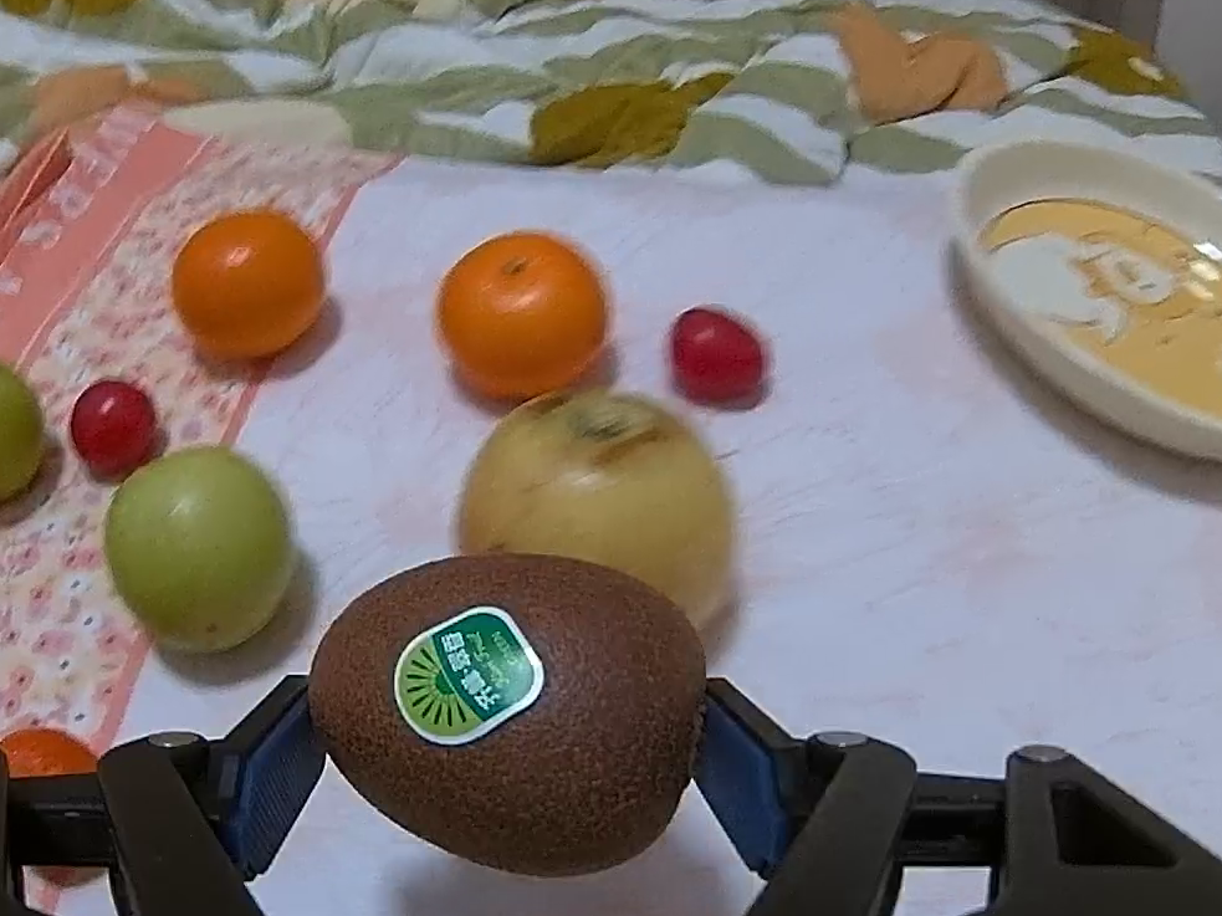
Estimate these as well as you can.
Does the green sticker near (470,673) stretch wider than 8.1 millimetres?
yep
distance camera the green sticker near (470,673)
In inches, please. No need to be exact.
approx. 5 inches
